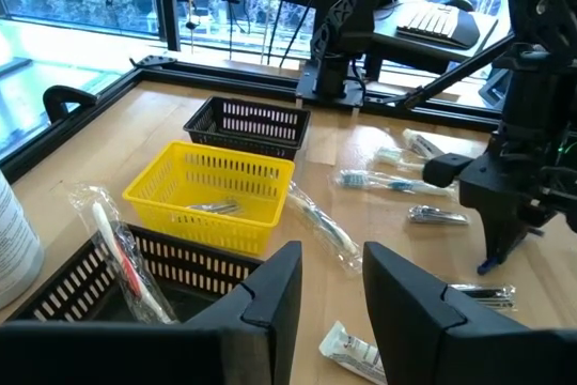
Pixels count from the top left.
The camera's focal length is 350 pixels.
[request] Judging by the photo, are the gripper fingertips left of the yellow basket at [197, 174] or right of it?
[reply] right
[request] In this image, should the gripper shift left or right to narrow the gap between itself and the toothbrush at [140, 290]?
[reply] left
[request] To put the small white toothpaste tube at [344, 348] at the black basket at [261, 128], which way in the frame must it move? Answer with up or down.
[reply] up
[request] in the photo, which way should the gripper shift sideways to get out of the way of the black basket at [261, 128]?
[reply] right
